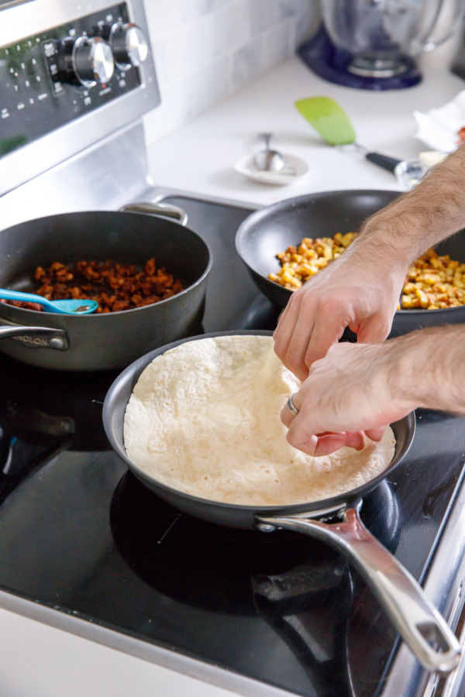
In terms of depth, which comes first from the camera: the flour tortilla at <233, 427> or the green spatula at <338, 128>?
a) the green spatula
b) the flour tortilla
b) the flour tortilla
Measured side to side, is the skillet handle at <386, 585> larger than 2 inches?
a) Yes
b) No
b) No
